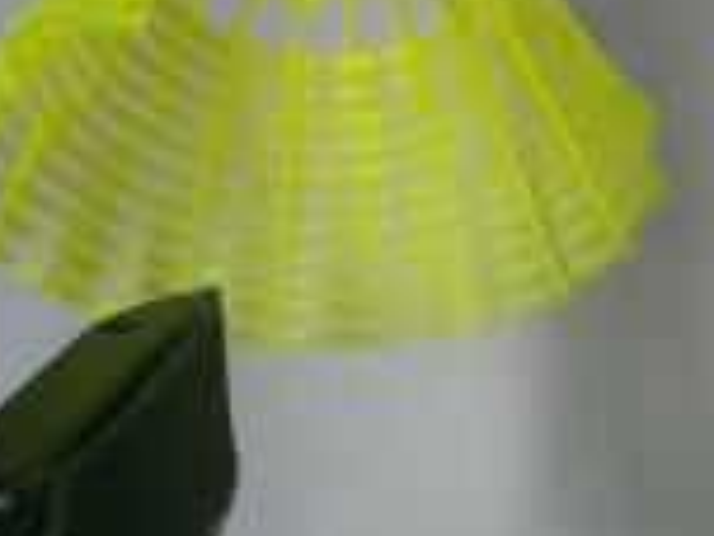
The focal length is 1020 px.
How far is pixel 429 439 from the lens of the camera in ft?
0.725

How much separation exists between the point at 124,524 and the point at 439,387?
151mm

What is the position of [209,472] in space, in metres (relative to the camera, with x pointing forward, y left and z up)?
(0.092, 0.013, -0.018)

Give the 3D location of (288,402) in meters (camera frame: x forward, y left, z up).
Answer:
(0.229, 0.014, -0.030)

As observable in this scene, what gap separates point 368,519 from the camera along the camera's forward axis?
8.64 inches

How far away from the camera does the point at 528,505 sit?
0.701 feet

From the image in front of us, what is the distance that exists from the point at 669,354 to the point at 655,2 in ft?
0.275

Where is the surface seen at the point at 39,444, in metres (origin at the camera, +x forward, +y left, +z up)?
(0.073, 0.021, -0.012)

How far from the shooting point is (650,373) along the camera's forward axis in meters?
0.215

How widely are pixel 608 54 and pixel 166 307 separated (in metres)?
0.167

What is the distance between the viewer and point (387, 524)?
0.219 m

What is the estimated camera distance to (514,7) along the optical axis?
103 mm

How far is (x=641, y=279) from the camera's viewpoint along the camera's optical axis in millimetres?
220

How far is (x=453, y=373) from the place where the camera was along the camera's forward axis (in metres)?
0.223

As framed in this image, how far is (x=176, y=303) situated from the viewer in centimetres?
9.6
